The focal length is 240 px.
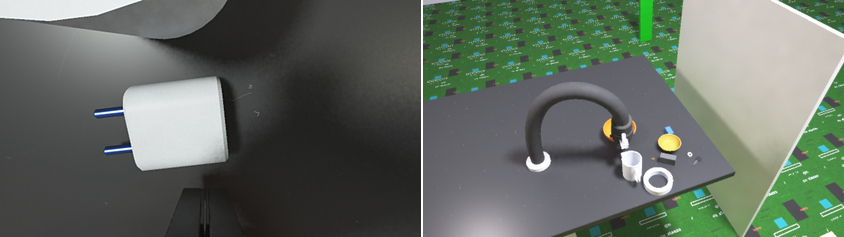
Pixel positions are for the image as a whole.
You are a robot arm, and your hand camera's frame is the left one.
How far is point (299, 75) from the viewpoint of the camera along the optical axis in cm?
12.1

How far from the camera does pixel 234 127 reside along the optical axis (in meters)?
0.128

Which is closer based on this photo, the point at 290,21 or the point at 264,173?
the point at 290,21

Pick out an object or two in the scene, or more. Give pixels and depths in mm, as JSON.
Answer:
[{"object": "plug", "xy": [172, 124], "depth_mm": 103}]

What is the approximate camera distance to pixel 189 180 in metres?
0.137

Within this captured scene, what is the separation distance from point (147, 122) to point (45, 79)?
6.2 centimetres

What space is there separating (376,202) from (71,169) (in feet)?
0.583

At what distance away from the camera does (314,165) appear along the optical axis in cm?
13.6

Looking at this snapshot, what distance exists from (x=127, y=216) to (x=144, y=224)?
0.011m

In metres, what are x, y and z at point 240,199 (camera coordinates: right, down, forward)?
(0.018, 0.047, 0.141)

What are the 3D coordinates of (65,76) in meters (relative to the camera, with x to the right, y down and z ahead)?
(-0.072, -0.021, 0.120)

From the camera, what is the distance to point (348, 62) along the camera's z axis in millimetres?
119

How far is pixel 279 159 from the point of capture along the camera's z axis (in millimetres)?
134

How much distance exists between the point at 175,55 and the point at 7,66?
0.083 metres

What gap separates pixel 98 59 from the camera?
0.386 ft

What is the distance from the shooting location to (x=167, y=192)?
140 millimetres

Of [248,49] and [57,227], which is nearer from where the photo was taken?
[248,49]
